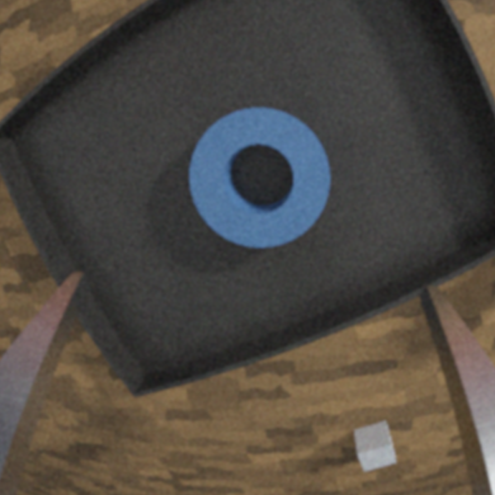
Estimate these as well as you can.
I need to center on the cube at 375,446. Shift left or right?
right
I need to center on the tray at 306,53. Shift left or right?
right
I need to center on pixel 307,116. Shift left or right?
right
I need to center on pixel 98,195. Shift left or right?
left
